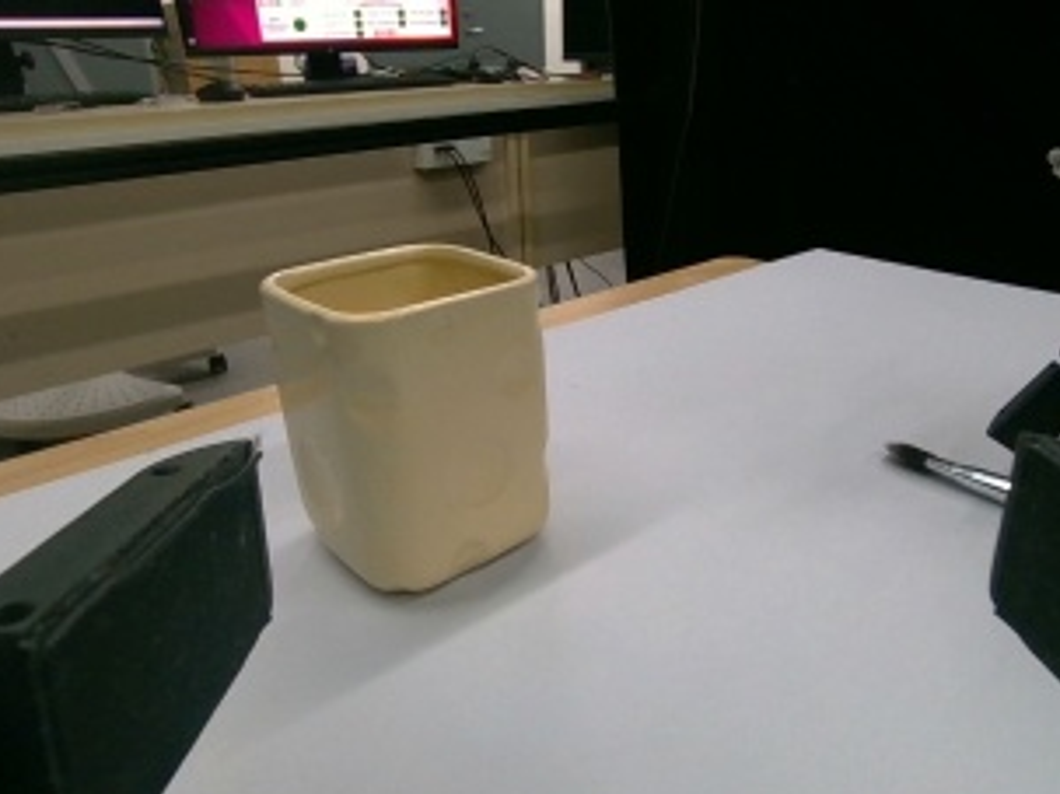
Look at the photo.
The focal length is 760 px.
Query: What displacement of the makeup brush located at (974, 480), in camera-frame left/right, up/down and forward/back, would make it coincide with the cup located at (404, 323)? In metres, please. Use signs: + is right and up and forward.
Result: [-0.227, 0.056, -0.096]
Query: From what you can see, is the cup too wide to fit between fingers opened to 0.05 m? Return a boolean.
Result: True
